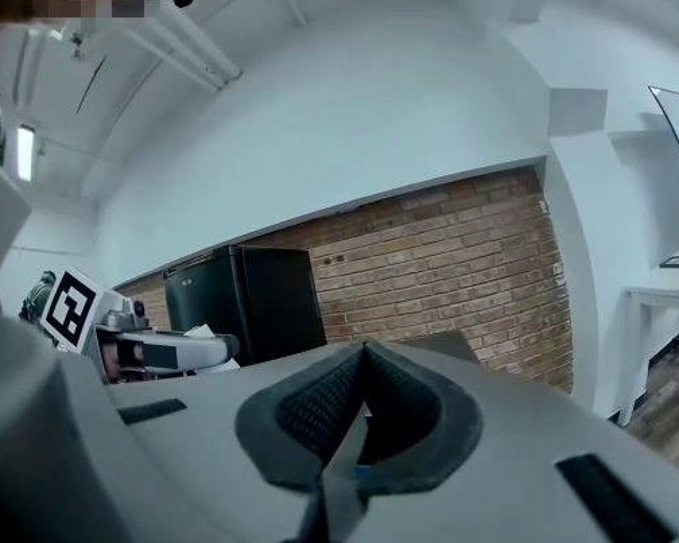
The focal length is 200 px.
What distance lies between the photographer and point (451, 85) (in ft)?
2.10

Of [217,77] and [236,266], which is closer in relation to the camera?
[236,266]

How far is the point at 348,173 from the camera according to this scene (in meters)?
0.84

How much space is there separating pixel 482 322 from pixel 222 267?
101.1cm

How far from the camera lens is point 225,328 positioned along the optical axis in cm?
50.6

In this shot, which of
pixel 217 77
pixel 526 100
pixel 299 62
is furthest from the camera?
pixel 217 77

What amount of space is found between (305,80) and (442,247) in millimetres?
1263

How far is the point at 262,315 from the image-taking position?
541 millimetres

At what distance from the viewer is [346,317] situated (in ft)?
3.33

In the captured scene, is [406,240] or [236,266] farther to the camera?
[406,240]

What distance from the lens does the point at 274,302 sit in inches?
23.48

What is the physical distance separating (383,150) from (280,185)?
0.54 meters

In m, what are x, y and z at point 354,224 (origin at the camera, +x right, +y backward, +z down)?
(0.074, -0.983, -0.232)

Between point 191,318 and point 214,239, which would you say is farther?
point 214,239

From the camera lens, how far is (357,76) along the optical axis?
2.637 feet

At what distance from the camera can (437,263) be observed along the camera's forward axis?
33.58 inches

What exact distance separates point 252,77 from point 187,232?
123.0cm

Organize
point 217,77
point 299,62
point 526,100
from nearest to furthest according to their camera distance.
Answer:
point 526,100, point 299,62, point 217,77

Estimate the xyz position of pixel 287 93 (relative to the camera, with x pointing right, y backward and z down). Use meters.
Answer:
(-0.357, -0.959, -1.061)

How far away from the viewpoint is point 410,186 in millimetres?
768

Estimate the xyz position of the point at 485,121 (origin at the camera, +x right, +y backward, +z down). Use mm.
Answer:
(639, -608, -652)

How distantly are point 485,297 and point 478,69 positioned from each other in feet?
3.85

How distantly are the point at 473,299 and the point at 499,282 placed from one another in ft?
0.47
